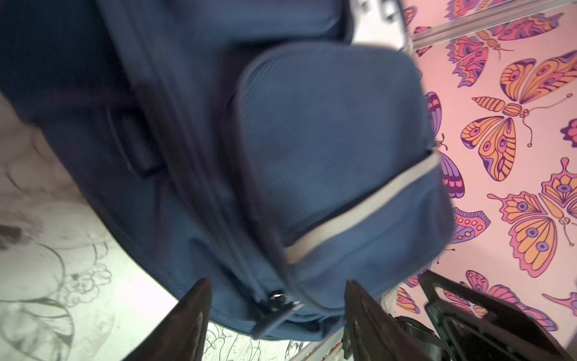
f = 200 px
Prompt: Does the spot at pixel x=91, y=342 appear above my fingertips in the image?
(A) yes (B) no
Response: B

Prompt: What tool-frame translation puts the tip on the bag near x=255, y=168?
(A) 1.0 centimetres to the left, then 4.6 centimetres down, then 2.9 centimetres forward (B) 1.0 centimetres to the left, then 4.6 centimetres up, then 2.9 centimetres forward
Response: B

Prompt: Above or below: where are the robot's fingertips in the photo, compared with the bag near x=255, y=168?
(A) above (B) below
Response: B

